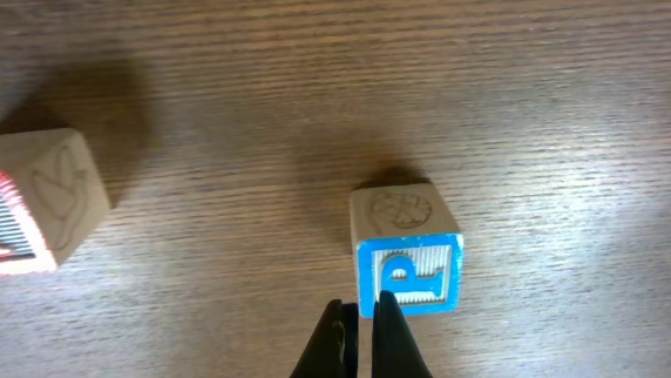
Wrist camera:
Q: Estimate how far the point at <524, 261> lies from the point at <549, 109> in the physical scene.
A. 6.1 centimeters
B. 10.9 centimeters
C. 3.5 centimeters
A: A
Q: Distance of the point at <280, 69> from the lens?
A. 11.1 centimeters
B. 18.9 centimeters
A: A
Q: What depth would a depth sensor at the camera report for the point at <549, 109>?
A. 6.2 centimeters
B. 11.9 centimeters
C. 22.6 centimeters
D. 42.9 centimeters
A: B
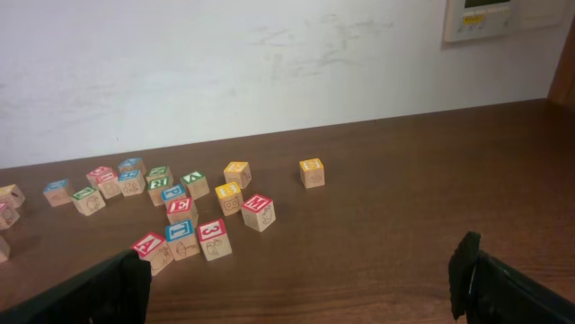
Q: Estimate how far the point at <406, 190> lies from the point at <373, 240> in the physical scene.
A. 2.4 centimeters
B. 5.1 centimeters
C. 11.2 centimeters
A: C
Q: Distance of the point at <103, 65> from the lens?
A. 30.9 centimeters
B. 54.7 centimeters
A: B
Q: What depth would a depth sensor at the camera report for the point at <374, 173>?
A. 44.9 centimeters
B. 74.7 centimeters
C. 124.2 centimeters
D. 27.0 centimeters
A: A
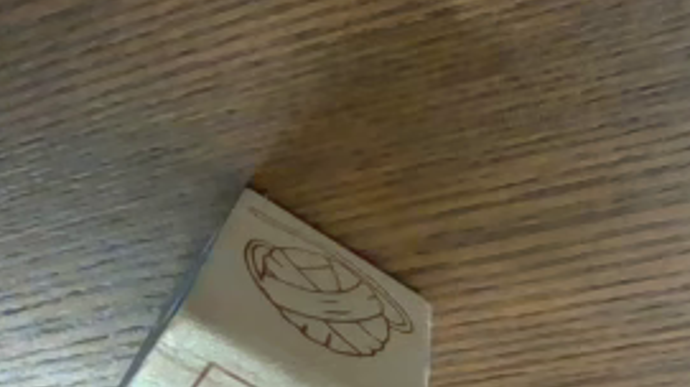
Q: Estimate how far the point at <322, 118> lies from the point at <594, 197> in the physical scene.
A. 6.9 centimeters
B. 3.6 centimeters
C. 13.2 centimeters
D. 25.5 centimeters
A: B
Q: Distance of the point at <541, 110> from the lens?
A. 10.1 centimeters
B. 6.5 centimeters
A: A
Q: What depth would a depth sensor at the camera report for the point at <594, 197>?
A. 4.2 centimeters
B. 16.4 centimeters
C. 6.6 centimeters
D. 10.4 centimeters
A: D
